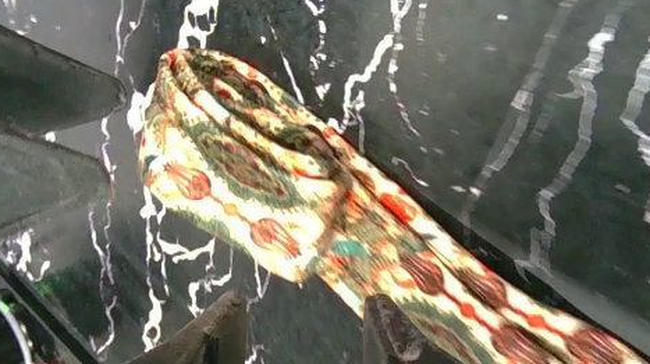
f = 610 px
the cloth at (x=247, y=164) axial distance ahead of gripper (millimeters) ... 53
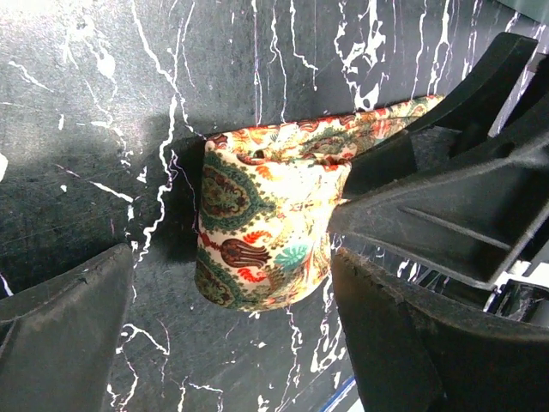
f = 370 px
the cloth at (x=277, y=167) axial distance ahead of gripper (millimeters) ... 14
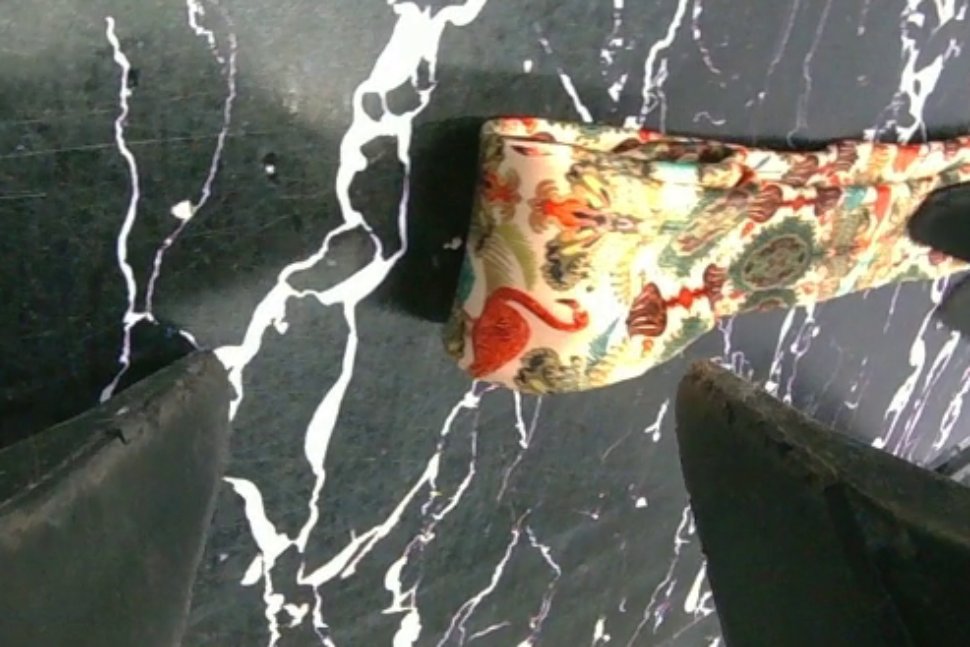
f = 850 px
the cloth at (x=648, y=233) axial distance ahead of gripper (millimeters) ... 24
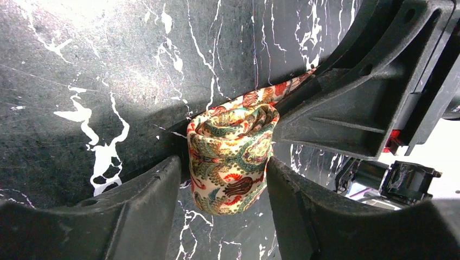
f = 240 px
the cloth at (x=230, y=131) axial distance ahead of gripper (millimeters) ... 10
